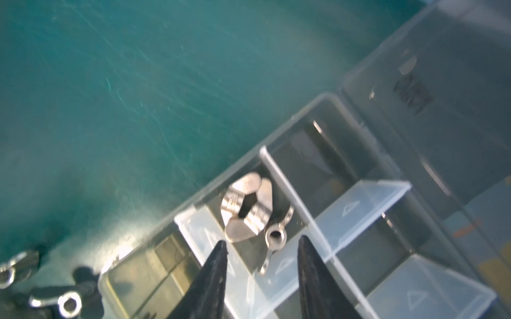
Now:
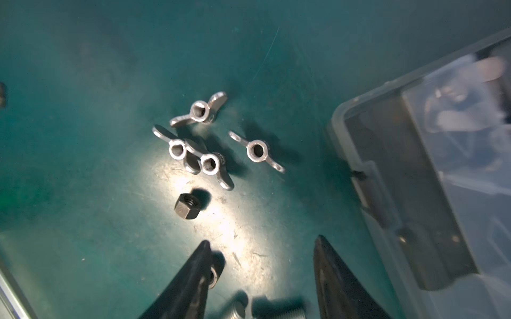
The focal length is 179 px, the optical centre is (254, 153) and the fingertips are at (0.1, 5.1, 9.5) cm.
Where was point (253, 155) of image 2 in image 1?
[66, 309]
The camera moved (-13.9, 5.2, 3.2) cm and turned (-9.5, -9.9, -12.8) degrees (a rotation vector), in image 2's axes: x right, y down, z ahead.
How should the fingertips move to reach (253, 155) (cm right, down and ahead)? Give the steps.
Same point in image 1: (66, 309)
Lens distortion: small
With the camera's turn undone = (66, 309) rotated by (9.5, 9.9, 12.8) degrees = (115, 215)
Disparity in x = 115 - 253 = -138 px
Pixels from centre = 115 - 254 = -139 px
Depth = (focal length * move right - pixels from centre * move ahead) / disparity = (179 * (-13.9) - (-139) * 3.2) / (-138) = (-2488.1 - (-444.8)) / (-138) = -2043.3 / (-138) = 14.8 cm
Right of the camera = (x - centre x) * depth / focal length = (253 - 254) * 14.8 / 179 = -0.1 cm
Down from the camera = (y - centre y) * depth / focal length = (155 - 153) * 14.8 / 179 = 0.2 cm
Offset = (right, down, depth) - fingertips = (-0.1, 0.2, 14.8) - (0.1, 5.1, 9.5) = (-0.2, -4.9, 5.3) cm
Between the fingers? no
